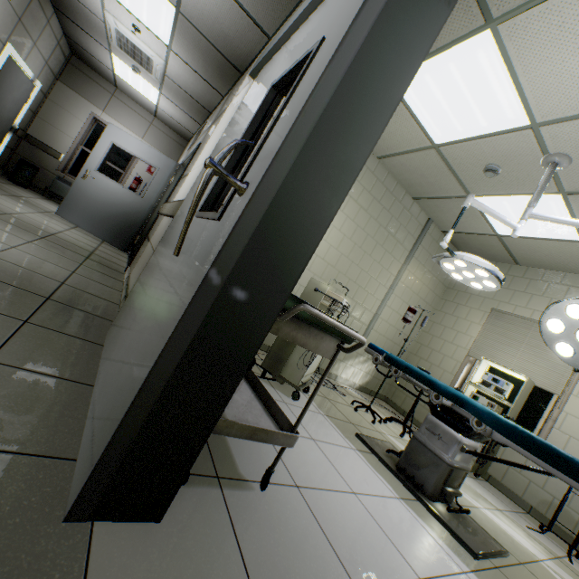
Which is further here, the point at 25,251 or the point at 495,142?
the point at 495,142

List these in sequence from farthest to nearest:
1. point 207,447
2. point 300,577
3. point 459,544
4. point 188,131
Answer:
point 188,131, point 459,544, point 207,447, point 300,577

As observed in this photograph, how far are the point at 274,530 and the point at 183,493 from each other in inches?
16.5

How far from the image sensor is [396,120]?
3395mm

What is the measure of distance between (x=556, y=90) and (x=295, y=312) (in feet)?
9.36

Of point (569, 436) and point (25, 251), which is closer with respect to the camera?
point (25, 251)

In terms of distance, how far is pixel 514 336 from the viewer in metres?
4.55

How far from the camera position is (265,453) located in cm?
172

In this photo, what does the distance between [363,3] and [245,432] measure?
61.9 inches

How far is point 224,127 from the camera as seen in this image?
2.94m

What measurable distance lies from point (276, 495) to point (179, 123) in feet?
27.5

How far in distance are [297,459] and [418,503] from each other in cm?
113

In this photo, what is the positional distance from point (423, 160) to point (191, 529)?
14.1 ft

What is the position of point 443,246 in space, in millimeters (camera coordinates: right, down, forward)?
(1463, -408, 2746)

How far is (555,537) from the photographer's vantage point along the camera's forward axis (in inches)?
129

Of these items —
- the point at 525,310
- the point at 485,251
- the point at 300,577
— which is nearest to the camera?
the point at 300,577

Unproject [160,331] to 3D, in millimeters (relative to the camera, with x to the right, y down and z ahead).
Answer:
(-420, 137, 942)

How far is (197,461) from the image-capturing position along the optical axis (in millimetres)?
1352

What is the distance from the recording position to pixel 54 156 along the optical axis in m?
7.13

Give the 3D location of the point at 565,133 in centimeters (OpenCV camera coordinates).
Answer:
(239, -135, 250)

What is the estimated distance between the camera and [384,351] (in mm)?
2979

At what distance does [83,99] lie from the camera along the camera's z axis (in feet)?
23.5

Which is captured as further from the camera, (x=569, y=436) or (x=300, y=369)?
(x=569, y=436)
